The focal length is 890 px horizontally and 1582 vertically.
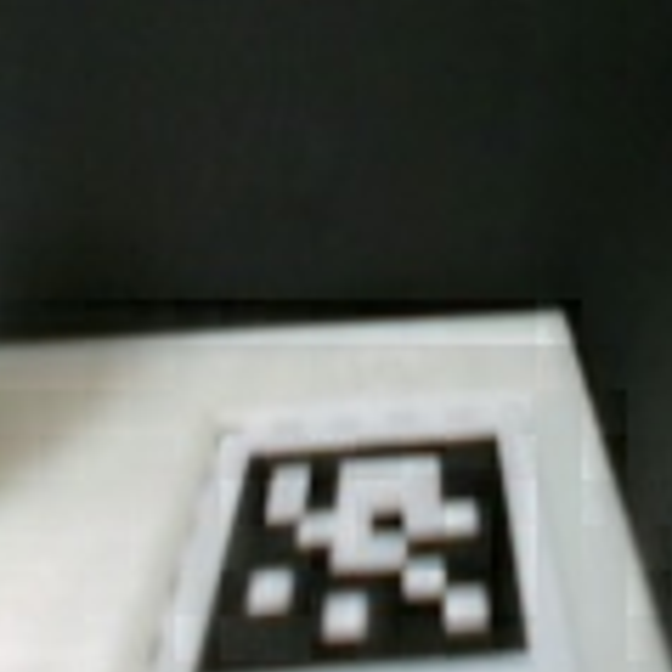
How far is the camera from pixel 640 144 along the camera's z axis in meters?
0.085

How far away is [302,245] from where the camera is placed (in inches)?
3.49

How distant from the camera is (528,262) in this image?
0.088 m

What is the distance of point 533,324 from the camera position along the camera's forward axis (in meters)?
0.087

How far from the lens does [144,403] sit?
0.081 m

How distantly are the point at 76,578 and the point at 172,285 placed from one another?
28 mm

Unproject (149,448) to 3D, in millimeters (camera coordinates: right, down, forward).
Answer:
(-15, 5, 76)

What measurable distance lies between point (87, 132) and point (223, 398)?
2.0cm

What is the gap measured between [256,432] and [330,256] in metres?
0.016

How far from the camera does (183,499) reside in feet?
0.231

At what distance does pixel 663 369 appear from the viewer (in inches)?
3.53

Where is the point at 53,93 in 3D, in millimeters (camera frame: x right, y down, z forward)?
(-26, -13, 87)

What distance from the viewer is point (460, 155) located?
0.086m

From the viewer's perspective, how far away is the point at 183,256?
0.293ft

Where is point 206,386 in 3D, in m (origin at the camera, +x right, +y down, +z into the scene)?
(-0.011, 0.002, 0.082)

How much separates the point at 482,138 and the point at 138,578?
40 mm

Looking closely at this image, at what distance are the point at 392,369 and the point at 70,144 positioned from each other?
33mm
